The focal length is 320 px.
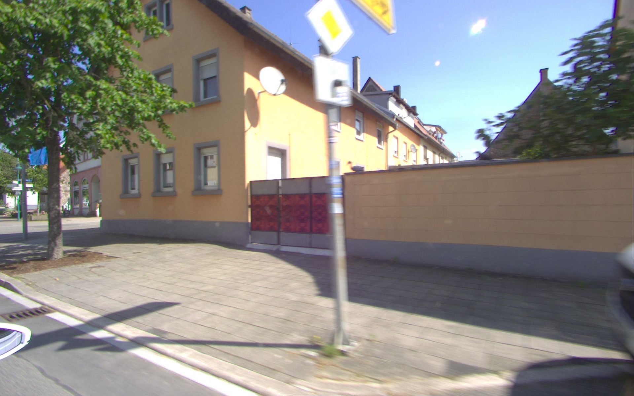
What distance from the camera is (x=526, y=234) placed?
19.2 feet

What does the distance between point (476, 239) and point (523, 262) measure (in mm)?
858

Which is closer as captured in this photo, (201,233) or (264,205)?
(264,205)

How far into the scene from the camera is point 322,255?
8.07 meters

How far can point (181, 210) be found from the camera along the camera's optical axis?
11244 mm

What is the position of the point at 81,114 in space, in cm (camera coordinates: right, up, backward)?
(-548, 201, -753)

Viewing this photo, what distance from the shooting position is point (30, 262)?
7.11m

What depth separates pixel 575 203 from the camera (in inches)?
215

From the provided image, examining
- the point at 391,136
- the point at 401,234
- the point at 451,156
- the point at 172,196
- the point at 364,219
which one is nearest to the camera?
the point at 401,234

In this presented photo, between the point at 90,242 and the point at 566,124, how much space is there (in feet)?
42.5

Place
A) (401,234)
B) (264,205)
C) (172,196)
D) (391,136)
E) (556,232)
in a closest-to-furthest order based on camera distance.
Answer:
(556,232) → (401,234) → (264,205) → (172,196) → (391,136)

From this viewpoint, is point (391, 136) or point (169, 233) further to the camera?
point (391, 136)

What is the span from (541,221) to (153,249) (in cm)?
910

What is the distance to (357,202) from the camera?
7699 mm

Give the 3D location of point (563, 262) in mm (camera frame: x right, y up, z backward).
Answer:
(4208, -958, -5555)

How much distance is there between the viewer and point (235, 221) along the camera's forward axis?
32.5ft

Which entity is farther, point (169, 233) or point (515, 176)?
point (169, 233)

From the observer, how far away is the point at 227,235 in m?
10.1

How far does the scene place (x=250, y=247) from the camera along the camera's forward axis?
30.6 feet

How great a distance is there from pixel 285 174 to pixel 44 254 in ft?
23.1

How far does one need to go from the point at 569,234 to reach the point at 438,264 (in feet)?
7.35

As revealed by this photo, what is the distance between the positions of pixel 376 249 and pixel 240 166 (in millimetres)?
4846

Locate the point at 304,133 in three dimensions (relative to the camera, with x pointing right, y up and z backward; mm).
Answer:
(-506, 2609, -12414)
